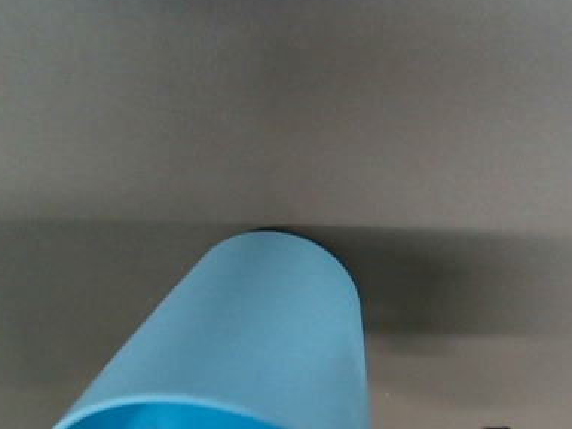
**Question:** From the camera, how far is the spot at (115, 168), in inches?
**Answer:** 7.4

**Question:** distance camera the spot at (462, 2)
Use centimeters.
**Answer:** 14.2

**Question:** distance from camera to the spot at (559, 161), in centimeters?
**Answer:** 15.6

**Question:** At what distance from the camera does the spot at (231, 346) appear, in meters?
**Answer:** 0.130

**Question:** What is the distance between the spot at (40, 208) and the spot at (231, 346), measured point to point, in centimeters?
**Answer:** 10.2

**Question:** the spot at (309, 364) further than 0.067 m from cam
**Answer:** yes

